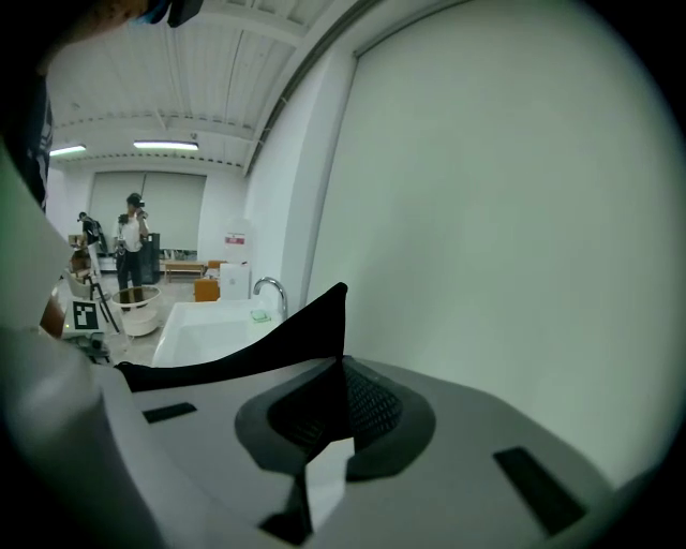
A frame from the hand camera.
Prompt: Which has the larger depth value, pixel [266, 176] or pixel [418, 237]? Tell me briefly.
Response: That would be pixel [266, 176].

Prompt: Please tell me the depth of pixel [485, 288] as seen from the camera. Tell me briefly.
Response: Roughly 10.3 inches.

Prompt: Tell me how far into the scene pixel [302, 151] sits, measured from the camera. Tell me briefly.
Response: About 24.9 inches.

